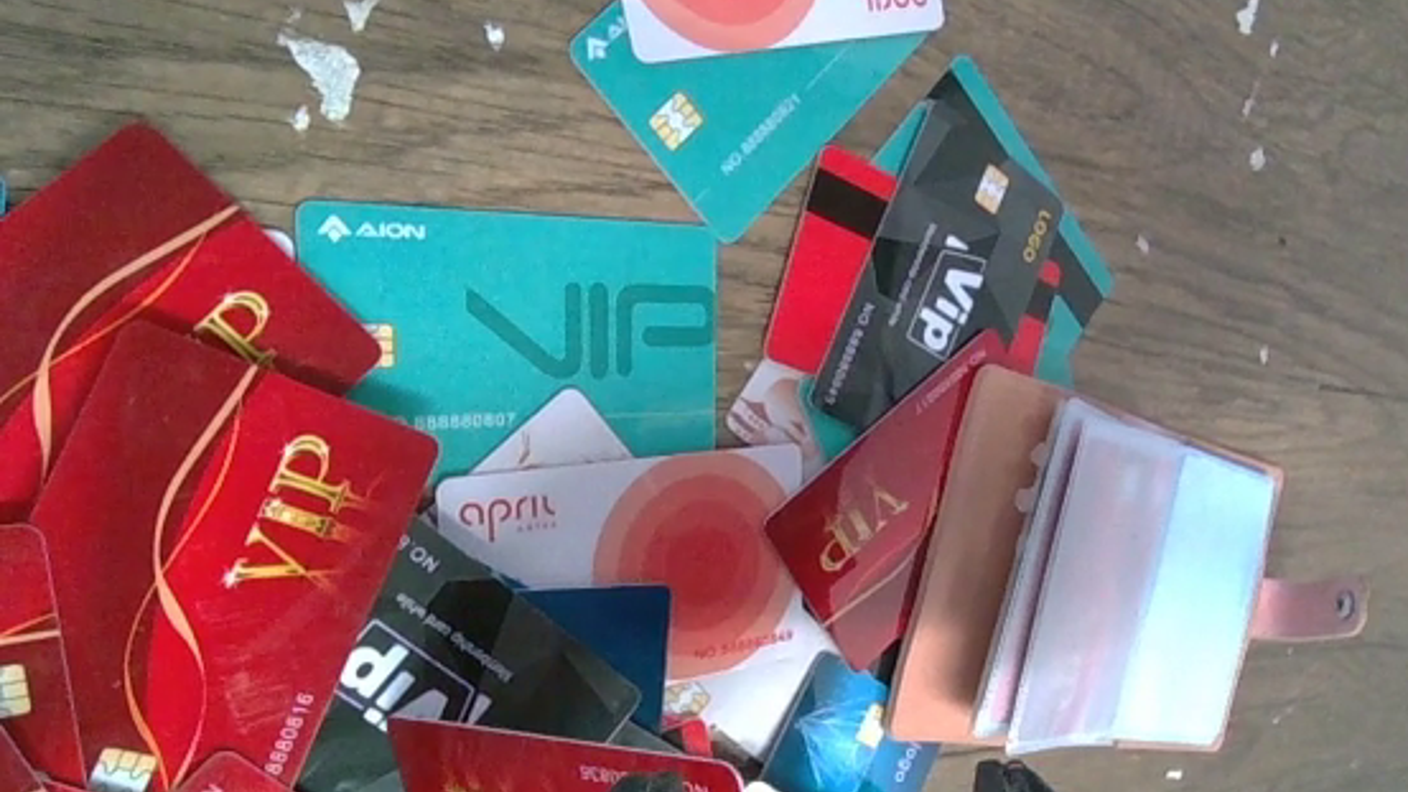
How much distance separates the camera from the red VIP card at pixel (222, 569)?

0.172 m, roughly.

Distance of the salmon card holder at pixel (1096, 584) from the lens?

Estimated at 0.284 m.

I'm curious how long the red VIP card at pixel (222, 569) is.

My estimate is 0.075 m.

